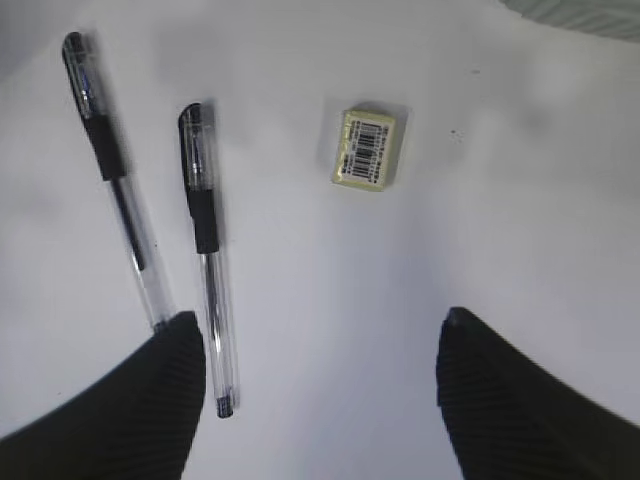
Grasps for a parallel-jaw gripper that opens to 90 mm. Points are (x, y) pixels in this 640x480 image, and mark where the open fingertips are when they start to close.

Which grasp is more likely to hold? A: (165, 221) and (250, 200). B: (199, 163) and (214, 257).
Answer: A

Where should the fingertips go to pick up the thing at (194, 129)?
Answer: [[172, 207], [239, 201]]

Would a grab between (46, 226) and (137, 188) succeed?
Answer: No

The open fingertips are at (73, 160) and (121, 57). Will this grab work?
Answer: No

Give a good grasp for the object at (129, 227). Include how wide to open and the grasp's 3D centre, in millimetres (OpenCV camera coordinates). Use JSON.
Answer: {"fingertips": [[79, 157], [140, 138]], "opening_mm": 34, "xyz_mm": [-102, -35, 237]}

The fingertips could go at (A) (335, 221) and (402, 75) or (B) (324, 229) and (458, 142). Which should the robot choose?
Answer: A

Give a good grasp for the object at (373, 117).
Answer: [[315, 143], [418, 156]]

